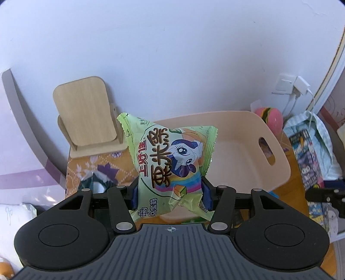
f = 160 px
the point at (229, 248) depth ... 47 millimetres
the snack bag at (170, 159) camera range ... 114 millimetres
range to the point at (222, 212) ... 71 millimetres
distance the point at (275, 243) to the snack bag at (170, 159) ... 86 millimetres
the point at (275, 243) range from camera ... 43 millimetres
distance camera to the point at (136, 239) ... 53 millimetres
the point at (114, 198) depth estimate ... 84 millimetres
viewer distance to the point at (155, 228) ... 60 millimetres
